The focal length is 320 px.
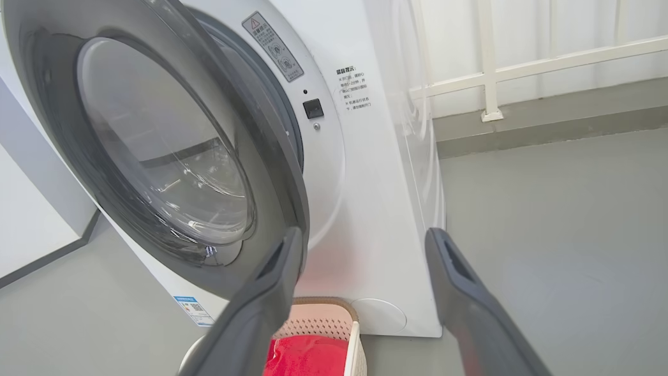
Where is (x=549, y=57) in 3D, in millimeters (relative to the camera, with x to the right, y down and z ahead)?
(649, -391, 876)

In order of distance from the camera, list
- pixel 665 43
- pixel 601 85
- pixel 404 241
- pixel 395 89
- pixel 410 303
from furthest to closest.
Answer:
pixel 601 85 > pixel 665 43 > pixel 410 303 > pixel 404 241 > pixel 395 89

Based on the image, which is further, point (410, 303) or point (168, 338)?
point (168, 338)

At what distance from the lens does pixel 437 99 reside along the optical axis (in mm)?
1023

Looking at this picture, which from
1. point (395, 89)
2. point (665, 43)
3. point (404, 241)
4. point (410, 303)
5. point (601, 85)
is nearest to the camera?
point (395, 89)

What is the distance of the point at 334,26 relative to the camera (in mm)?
297

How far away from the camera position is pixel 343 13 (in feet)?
0.946

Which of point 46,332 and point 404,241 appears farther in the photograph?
point 46,332

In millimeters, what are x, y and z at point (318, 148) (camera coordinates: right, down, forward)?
(-18, -49, 393)

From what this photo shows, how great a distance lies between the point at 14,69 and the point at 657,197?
1190 millimetres

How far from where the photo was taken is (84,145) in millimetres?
476

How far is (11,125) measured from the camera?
1.197m

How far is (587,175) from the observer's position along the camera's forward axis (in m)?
0.742

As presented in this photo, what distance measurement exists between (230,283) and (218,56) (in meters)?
0.340

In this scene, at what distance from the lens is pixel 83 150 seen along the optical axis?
1.572ft

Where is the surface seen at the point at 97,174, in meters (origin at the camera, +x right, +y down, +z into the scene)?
(-0.370, -0.021, 0.501)

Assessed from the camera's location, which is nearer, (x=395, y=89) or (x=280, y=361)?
(x=395, y=89)

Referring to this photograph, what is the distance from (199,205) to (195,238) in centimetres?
5.0

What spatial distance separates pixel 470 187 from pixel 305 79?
670 millimetres

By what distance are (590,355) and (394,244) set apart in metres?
0.331

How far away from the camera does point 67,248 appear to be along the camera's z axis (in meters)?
1.361

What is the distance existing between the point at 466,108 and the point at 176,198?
908mm

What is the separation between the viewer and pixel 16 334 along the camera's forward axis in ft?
3.151
